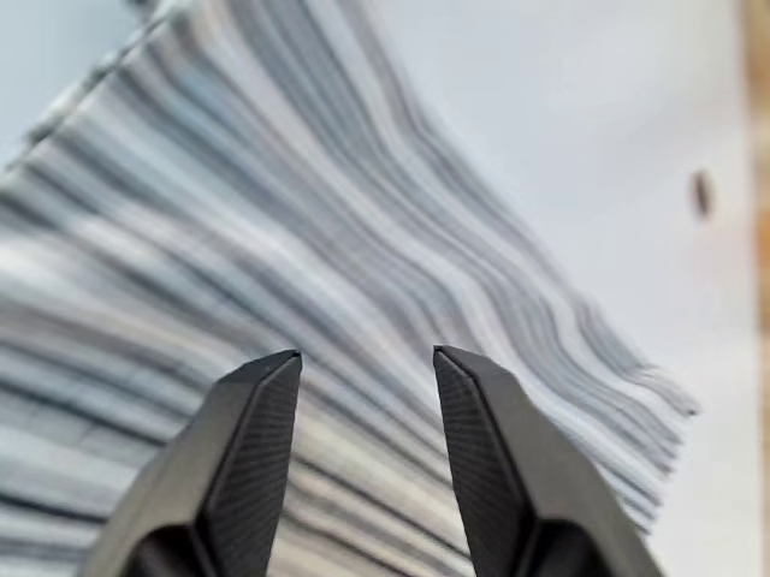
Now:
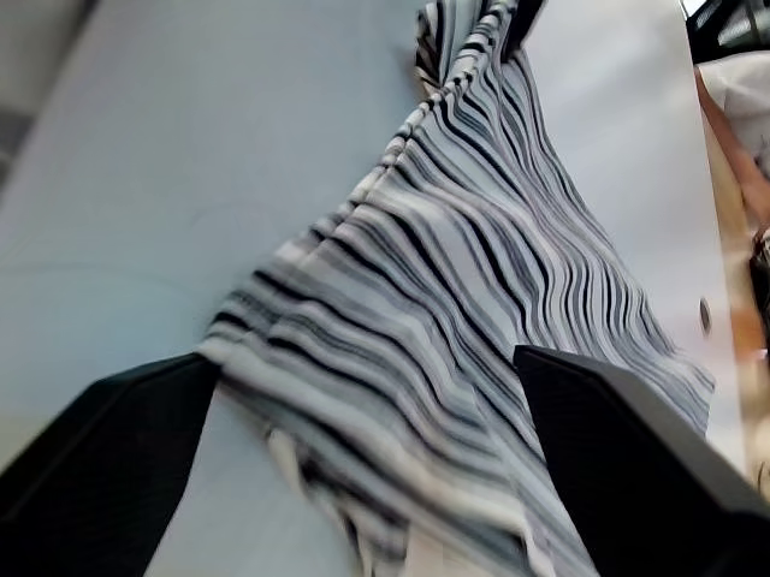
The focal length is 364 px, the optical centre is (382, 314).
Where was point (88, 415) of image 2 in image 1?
on the gripper
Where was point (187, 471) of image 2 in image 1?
on the gripper
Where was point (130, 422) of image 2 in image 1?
on the gripper
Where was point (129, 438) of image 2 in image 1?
on the gripper
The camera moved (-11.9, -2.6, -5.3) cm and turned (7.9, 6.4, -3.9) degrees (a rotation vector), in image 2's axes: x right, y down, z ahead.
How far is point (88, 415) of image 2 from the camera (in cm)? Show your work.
In image 1: it moves with the camera, so can't triangulate
Estimated depth ≈ 6.0 cm
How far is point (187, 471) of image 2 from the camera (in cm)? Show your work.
In image 1: it moves with the camera, so can't triangulate
Estimated depth ≈ 8.3 cm
